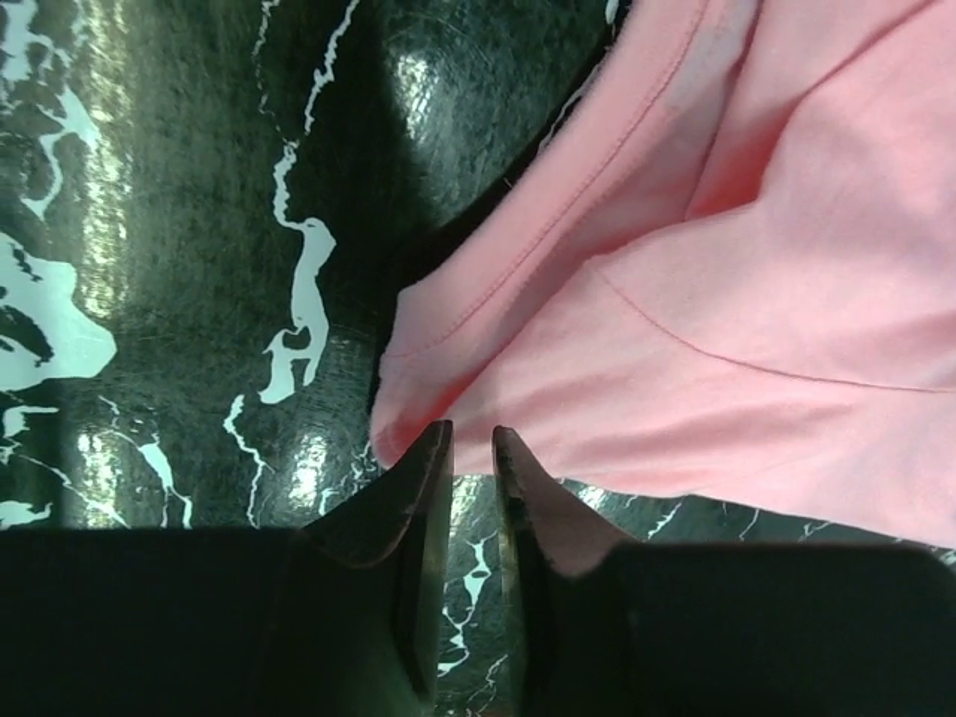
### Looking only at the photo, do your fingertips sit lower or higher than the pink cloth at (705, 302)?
lower

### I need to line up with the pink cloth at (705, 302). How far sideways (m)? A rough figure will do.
right: 0.06

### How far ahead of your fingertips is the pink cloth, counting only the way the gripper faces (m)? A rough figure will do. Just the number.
0.03

